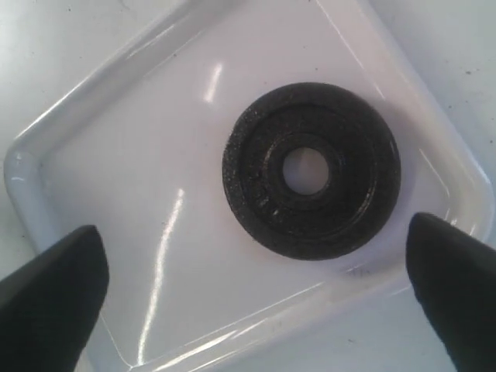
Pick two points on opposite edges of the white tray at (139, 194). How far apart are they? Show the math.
True size ≈ 21.2 cm
Edge pixels: (163, 19), (317, 325)
Size in pixels = √((317 - 163)² + (325 - 19)²) = 343 px
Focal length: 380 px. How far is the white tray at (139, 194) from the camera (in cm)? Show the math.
Depth = focal length · true size / size in pixels = 380 · 21.2 / 343 = 23.5 cm
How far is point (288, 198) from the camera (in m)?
0.20
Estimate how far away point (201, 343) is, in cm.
23.3
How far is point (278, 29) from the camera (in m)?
0.23
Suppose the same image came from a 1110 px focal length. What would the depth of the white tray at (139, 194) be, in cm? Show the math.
Depth = focal length · true size / size in pixels = 1110 · 21.2 / 343 = 68.6 cm
